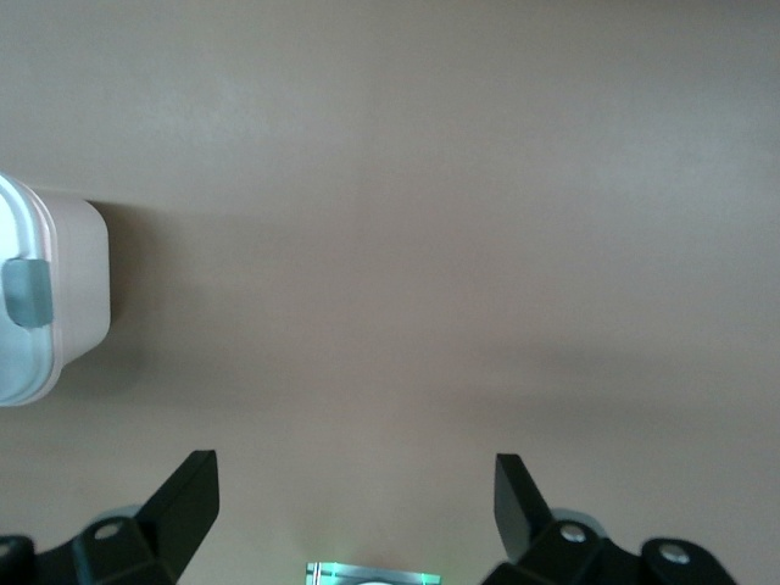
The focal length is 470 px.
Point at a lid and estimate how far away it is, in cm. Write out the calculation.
Position in the image: (26, 277)
Edge pixels: (26, 188), (26, 400)
Size in the image = 400 - 188 = 212 px
Physical size ≈ 21.1 cm
Depth = focal length · physical size / size in the image = 470 · 21.1 / 212 = 46.8 cm
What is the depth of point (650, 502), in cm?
65.3
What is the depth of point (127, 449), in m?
0.648
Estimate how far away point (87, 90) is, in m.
0.562
